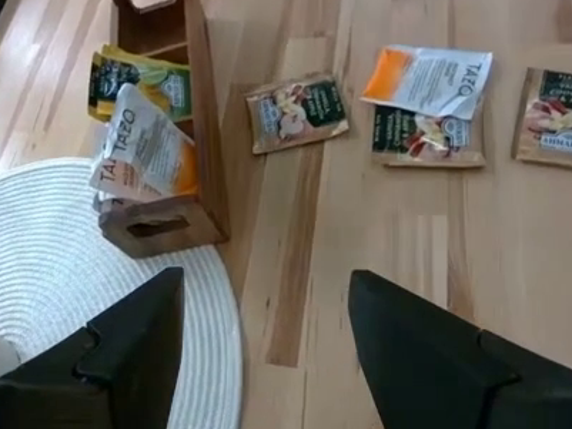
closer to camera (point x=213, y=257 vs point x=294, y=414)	Point x=294, y=414.
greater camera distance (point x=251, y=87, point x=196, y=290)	Point x=251, y=87.
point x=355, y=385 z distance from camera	11 inches.
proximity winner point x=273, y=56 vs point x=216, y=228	Point x=216, y=228.
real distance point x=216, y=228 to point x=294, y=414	5 inches.
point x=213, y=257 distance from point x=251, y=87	6 inches.
